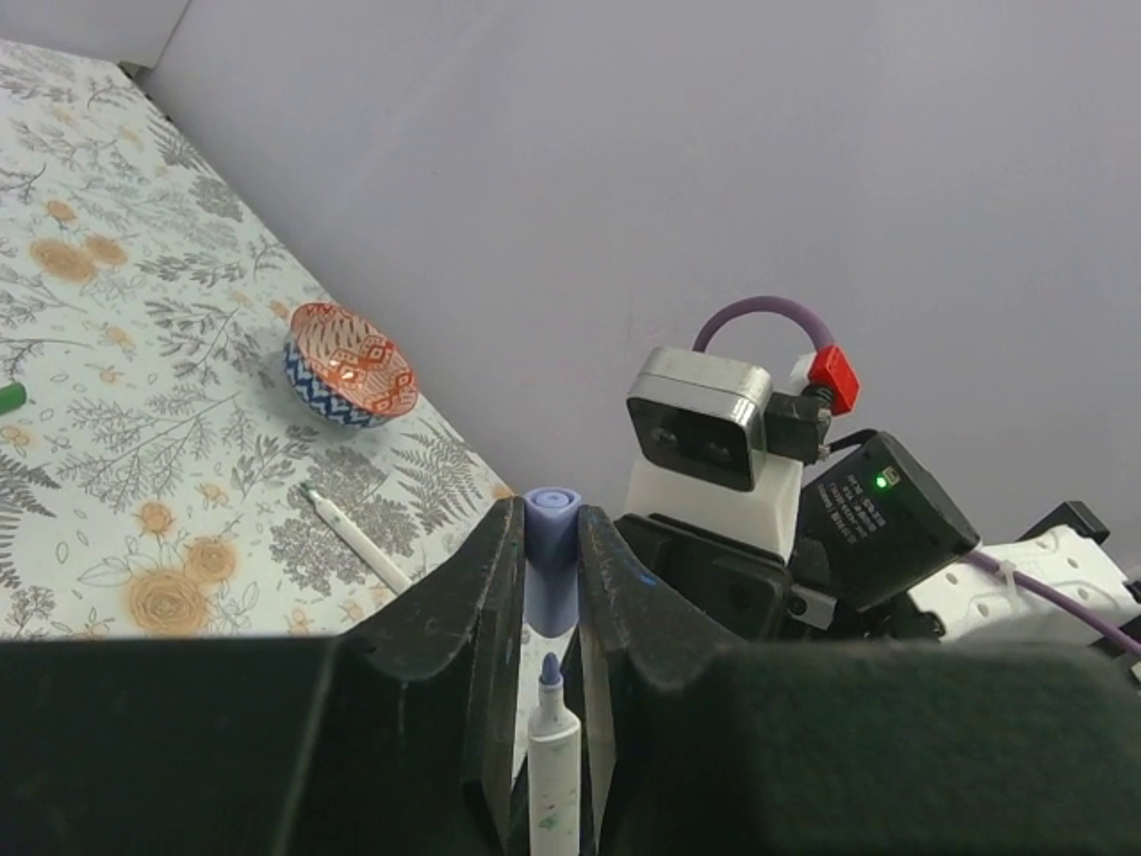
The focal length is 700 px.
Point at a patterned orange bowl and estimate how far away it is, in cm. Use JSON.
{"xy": [346, 370], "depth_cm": 59.5}
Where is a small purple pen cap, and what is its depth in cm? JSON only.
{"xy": [553, 507], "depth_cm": 14.3}
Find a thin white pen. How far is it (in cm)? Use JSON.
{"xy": [339, 521], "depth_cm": 49.8}
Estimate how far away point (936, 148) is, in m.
0.578
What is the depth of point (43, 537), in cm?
34.7
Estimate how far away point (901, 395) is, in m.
0.644
